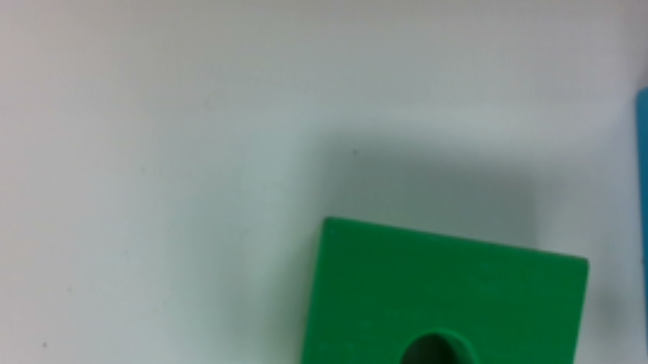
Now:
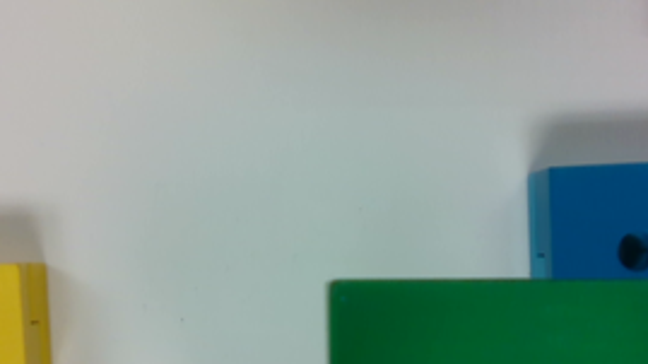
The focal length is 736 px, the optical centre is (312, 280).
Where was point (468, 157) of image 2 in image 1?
[536, 64]
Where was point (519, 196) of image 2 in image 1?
[621, 129]
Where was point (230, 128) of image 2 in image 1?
[127, 12]
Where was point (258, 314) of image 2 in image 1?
[181, 335]
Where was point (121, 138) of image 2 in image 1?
out of view
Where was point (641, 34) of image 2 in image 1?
out of view
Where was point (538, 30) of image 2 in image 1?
out of view
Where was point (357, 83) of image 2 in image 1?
out of view
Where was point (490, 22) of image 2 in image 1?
out of view
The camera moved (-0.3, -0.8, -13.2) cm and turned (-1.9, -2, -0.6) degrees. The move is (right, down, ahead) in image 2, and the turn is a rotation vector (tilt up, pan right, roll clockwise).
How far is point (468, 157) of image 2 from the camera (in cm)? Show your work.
Same point in image 1: (536, 64)
Lens distortion: small
With the camera's turn undone = (536, 64) rotated by (1.9, 2, 0.6) degrees = (569, 37)
Shift in y = 37 - 157 = -120 px
Pixels from centre = 37 - 280 = -243 px
Depth = (focal length * move down - pixels from centre * move ahead) / shift = (736 * (-0.8) - (-243) * (-13.2)) / (-120) = (-588.8 - 3207.6) / (-120) = -3796.4 / (-120) = 31.6 cm
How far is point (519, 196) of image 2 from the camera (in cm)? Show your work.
Same point in image 1: (621, 129)
Lens distortion: small
With the camera's turn undone = (621, 129) rotated by (1.9, 2, 0.6) degrees = (656, 104)
Shift in x = 656 - 519 = 137 px
Pixels from centre = 656 - 312 = 344 px
Depth = (focal length * move right - pixels from centre * move ahead) / shift = (736 * (-0.3) - 344 * (-13.2)) / 137 = (-220.8 - (-4540.8)) / 137 = 4320 / 137 = 31.5 cm
